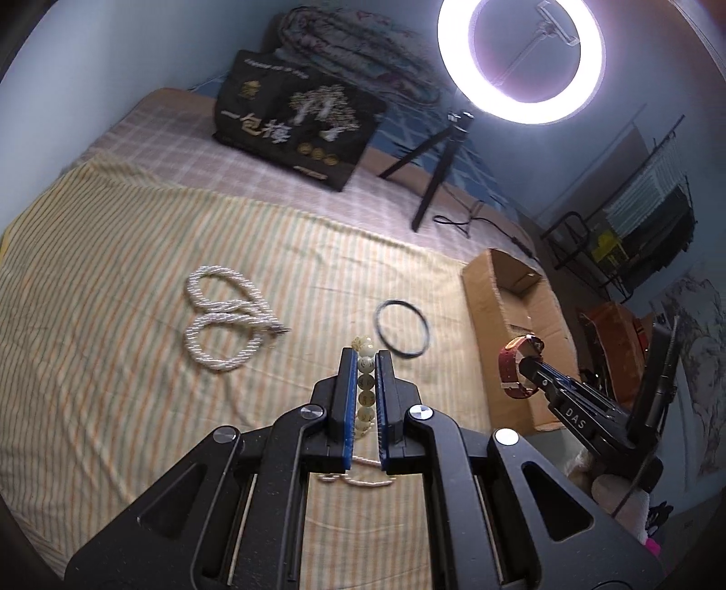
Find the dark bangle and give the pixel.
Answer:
(402, 329)

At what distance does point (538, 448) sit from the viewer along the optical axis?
0.29m

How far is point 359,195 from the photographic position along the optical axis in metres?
0.41

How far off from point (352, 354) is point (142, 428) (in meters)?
0.18

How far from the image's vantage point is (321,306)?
275mm

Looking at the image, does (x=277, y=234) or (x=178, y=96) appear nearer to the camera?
(x=277, y=234)

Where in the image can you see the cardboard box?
[513, 318]

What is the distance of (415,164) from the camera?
0.63m

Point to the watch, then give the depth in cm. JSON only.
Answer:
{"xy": [512, 368], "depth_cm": 20.8}

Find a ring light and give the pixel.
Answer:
[522,59]

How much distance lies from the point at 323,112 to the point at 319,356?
30.2 centimetres

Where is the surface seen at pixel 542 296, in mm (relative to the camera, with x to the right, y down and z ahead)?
(313, 18, 420)

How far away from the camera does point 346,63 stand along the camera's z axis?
0.81 meters

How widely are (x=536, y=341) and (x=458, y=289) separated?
176 mm

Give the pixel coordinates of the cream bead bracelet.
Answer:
[365,363]

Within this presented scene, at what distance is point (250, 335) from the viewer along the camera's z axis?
8.88 inches

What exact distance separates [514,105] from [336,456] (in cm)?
44.3

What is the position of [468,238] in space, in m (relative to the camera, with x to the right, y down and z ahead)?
(0.199, -0.091, 0.498)

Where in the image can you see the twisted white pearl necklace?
[223, 322]

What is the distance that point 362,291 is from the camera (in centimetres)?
30.8

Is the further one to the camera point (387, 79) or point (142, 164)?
point (387, 79)

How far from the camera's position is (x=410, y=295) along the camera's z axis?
0.34 meters

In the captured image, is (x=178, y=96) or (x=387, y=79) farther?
(x=387, y=79)
